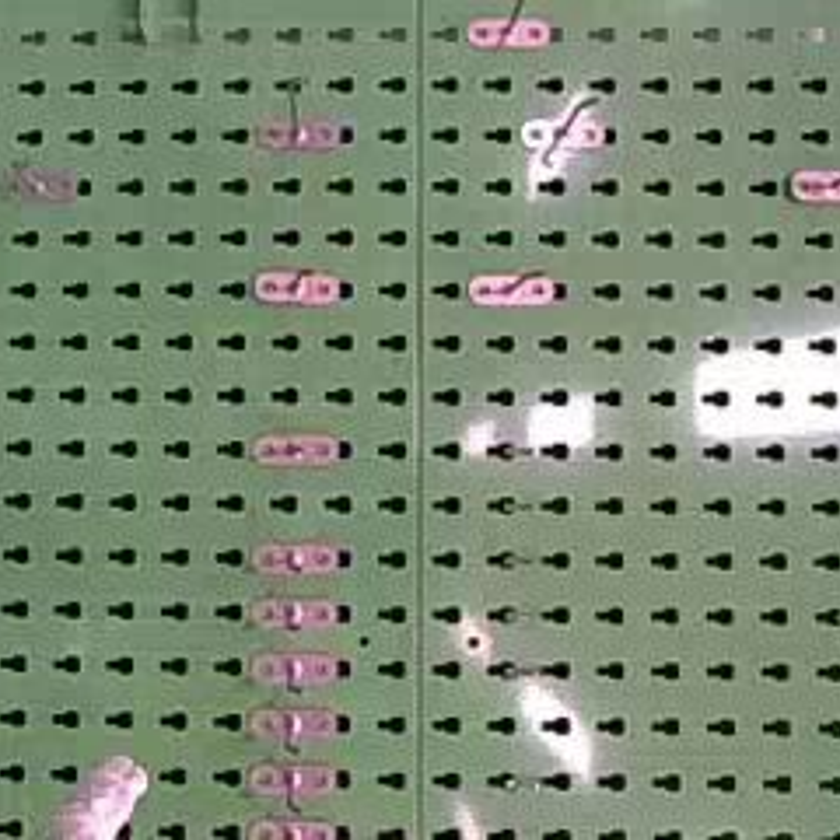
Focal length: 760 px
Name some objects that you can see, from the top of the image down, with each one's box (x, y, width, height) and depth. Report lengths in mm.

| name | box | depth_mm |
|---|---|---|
| pink pegboard hook | [522, 91, 87, 77] | 711 |
| pale pink object | [256, 119, 90, 35] | 720 |
| pink pegboard hook | [4, 161, 73, 42] | 721 |
| pale pink object | [256, 270, 87, 38] | 710 |
| pink pegboard hook | [469, 273, 91, 35] | 706 |
| pale pink object | [252, 434, 91, 35] | 702 |
| pale pink object | [252, 546, 91, 28] | 697 |
| pale pink object | [252, 598, 88, 36] | 695 |
| pale pink object | [252, 651, 91, 39] | 692 |
| pale pink object | [248, 707, 92, 39] | 687 |
| pale pink object | [248, 763, 92, 35] | 685 |

